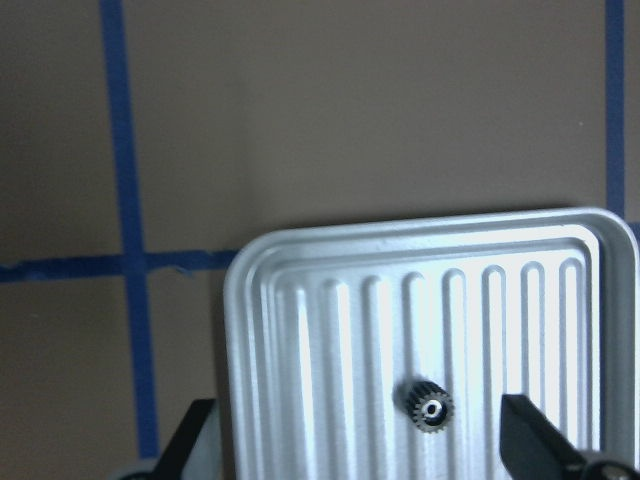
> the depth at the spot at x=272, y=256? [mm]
Somewhere near 218 millimeters.
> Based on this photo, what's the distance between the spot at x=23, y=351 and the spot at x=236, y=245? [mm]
The distance is about 109 millimeters.
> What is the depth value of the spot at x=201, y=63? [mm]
Its depth is about 210 millimeters.
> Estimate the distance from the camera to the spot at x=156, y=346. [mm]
About 220 millimeters from the camera.
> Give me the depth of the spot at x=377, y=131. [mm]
Roughly 220 millimeters from the viewpoint.
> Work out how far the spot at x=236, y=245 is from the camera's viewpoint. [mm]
Depth: 219 millimeters.
